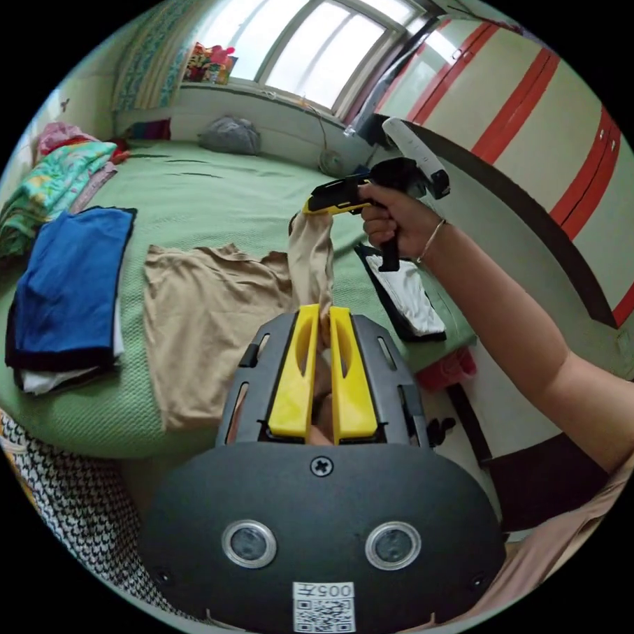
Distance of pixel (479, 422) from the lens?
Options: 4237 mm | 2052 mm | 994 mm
994 mm
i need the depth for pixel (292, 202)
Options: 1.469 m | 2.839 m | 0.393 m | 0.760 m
0.760 m
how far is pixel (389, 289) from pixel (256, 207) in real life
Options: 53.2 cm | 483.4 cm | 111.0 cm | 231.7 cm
53.2 cm
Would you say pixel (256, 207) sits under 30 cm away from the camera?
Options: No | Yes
No
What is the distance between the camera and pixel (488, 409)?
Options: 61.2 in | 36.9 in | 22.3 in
36.9 in
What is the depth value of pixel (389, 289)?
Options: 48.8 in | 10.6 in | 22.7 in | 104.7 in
22.7 in
